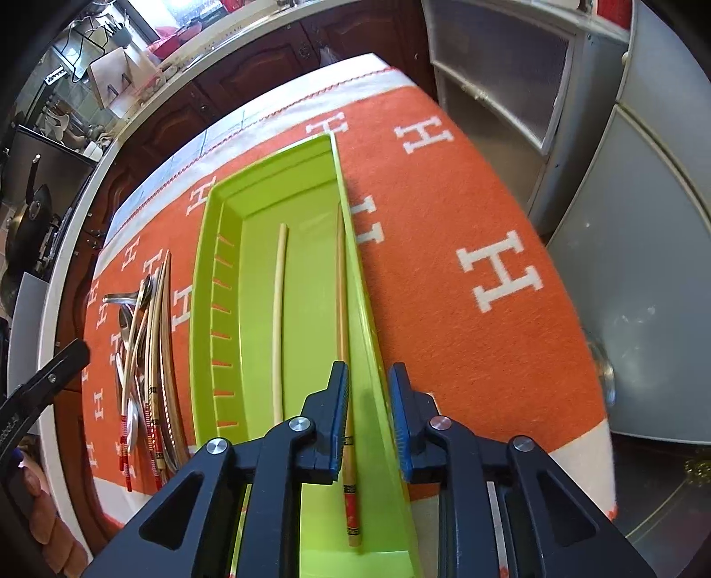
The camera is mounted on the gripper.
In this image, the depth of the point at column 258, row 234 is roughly 21.8 centimeters.
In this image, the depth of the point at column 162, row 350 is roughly 21.0 centimeters.
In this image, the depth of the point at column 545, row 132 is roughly 39.1 centimeters.
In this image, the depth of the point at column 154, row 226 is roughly 29.6 centimeters.
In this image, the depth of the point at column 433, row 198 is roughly 18.9 centimeters.
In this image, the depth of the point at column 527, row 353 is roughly 14.1 centimeters.
